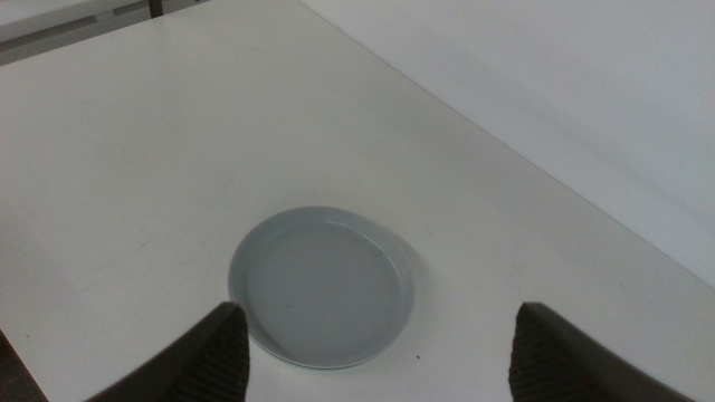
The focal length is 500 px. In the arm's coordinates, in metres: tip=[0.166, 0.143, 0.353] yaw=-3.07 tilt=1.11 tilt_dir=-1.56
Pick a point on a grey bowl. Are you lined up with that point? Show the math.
Grey bowl: pixel (321, 285)
Going straight down, the gripper lands: below the picture
Gap right in the picture ≈ -0.001 m
Gap up in the picture ≈ 0.235 m
Picture right, in the arm's axes = (cos(yaw), sin(yaw)) = (cos(-3.07), sin(-3.07)) = (-0.997, -0.072)
Picture up, in the arm's axes = (-sin(yaw), cos(yaw)) = (0.072, -0.997)
Move = gap right · picture right + gap up · picture up = -0.001 · (-0.997, -0.072) + 0.235 · (0.072, -0.997) = (0.018, -0.234) m
Target = tip + move = (0.166, 0.143) + (0.018, -0.234) = (0.184, -0.091) m
Distance to move = √(0.018² + (-0.234)²) = 0.235 m
Lined up (within 0.02 m)? 0.235 ≥ 0.02, so no
